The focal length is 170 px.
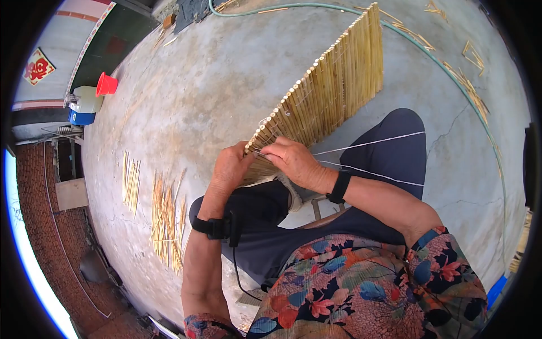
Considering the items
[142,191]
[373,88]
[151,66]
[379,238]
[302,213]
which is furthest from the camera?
[142,191]

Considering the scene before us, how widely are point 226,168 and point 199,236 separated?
0.430 feet

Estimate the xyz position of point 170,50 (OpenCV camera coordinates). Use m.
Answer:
(-0.730, -0.850, 0.880)

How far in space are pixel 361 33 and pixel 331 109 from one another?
0.261 m

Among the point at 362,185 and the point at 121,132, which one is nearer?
the point at 362,185

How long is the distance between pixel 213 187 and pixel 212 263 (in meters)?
0.137

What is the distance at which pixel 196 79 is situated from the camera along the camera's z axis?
2.752 ft

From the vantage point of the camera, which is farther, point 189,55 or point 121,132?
point 121,132

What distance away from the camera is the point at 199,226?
0.888 feet

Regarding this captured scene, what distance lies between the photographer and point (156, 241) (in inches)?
46.13

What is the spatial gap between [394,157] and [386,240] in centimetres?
17.0

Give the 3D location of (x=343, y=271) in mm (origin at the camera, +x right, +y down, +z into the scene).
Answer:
(114, 162, 221)

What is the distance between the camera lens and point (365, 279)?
178mm

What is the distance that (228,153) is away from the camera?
1.031 feet

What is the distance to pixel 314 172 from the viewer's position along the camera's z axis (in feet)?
0.957

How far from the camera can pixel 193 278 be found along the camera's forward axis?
0.224 meters

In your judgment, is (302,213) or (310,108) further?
(302,213)

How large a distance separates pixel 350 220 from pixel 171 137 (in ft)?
3.406

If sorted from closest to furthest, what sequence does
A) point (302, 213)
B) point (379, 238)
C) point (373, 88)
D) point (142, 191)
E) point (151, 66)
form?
point (379, 238) < point (373, 88) < point (302, 213) < point (151, 66) < point (142, 191)

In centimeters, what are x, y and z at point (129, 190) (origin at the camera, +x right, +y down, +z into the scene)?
(-139.3, 21.9, 127.2)

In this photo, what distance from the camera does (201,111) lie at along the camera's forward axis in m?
0.845

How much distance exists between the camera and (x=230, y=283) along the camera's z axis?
0.946 meters

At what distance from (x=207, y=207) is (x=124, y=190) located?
1777 mm
